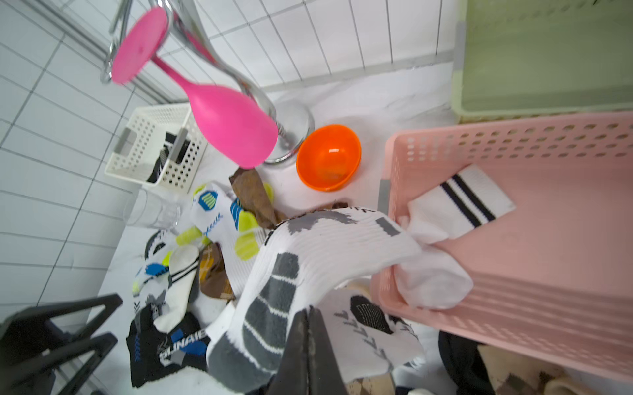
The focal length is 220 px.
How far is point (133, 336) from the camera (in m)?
0.45
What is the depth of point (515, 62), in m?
0.34
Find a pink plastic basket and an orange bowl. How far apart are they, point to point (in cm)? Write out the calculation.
Pink plastic basket: pixel (548, 261), depth ≈ 25.4 cm
Orange bowl: pixel (328, 158), depth ≈ 39.8 cm
Difference in the image plane ≈ 27.4 cm
Depth difference = 39.8 - 25.4 = 14.4 cm
Straight-line distance = √(difference in the image plane² + depth difference²) = √(27.4² + 14.4²) = 31.0 cm
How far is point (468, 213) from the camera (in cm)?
29.4
